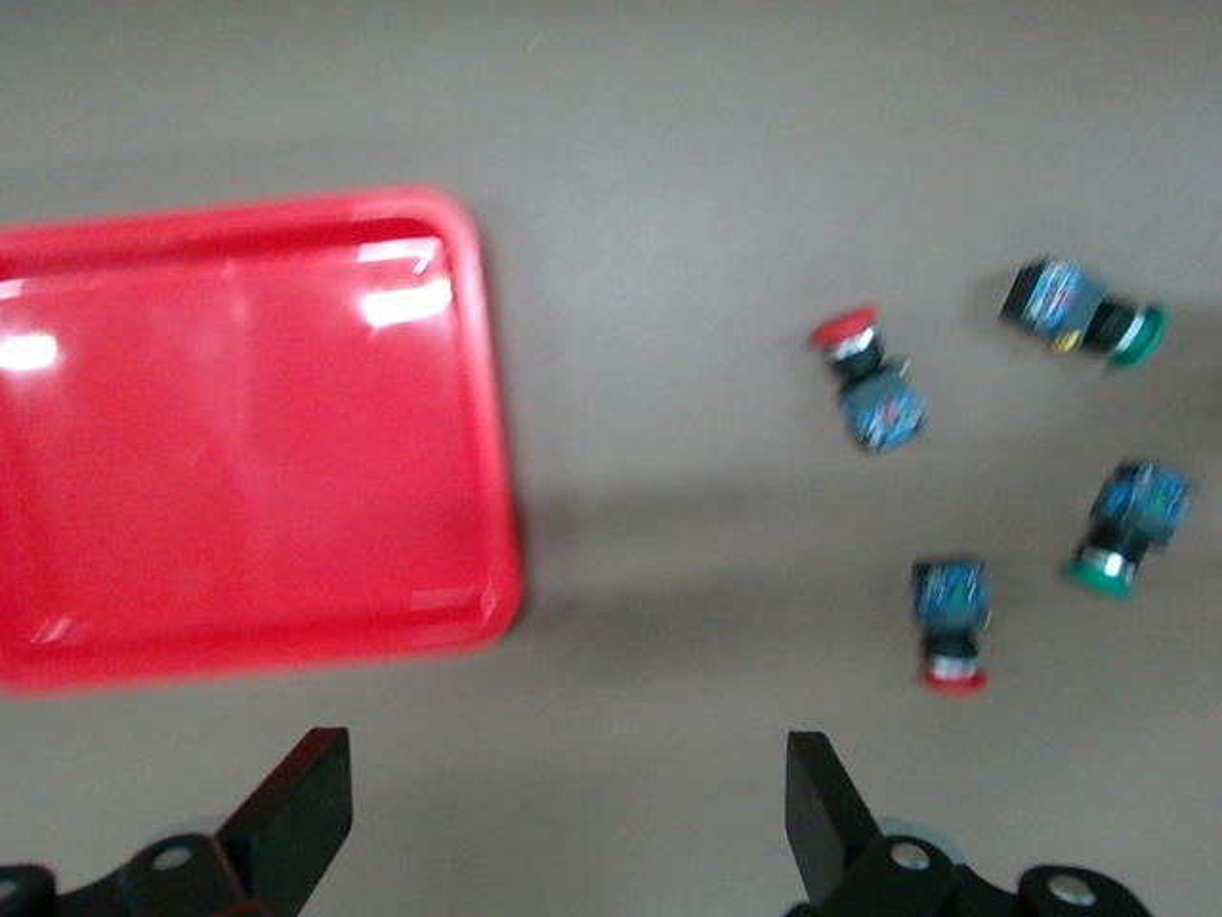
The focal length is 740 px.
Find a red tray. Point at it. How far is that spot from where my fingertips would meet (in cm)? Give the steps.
Where the fingertips would meet: at (570, 746), depth ≈ 16.4 cm
Red tray: at (252, 447), depth ≈ 44.6 cm
Forward = object depth − fingertip depth = 44.6 − 16.4 = 28.2 cm
Right of the fingertips ≈ -21.0 cm
Down from the fingertips ≈ -7.4 cm
Total distance = √(forward² + right² + down²) = √(28.2² + (-21.0)² + (-7.4)²) = 35.9 cm
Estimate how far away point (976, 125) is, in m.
0.426
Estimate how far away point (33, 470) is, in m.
0.446
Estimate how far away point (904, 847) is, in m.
0.107
